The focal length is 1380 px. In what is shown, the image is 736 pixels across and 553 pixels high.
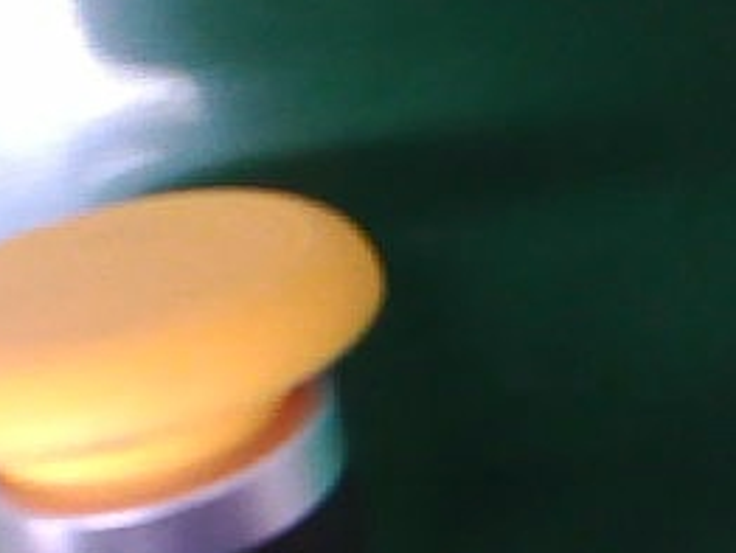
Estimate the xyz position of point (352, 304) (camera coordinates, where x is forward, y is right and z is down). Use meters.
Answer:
(0.099, -0.001, 0.002)

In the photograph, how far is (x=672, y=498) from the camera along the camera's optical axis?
6.17 inches

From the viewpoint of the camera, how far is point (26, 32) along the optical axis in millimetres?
146

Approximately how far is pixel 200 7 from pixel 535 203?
4.1cm

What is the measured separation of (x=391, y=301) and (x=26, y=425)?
69 millimetres

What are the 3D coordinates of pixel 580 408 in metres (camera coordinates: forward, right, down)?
(0.155, 0.023, 0.015)

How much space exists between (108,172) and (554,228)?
0.158 ft

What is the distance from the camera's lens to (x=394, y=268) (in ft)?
0.49

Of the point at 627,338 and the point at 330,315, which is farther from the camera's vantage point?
the point at 627,338

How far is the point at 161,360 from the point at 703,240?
0.08 m

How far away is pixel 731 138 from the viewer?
0.15 metres

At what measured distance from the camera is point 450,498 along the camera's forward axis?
0.15m

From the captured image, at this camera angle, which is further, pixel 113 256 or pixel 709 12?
pixel 709 12

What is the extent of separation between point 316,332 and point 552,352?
0.206 ft

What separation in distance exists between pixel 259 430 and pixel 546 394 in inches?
2.57

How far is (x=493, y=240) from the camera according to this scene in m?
0.15

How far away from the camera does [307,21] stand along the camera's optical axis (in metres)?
0.15

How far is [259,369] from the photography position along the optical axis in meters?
0.09

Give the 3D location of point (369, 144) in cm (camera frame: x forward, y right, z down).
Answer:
(14.9, 0.0, -1.4)

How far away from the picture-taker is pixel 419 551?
0.16 m

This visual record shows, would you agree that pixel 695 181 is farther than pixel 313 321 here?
Yes
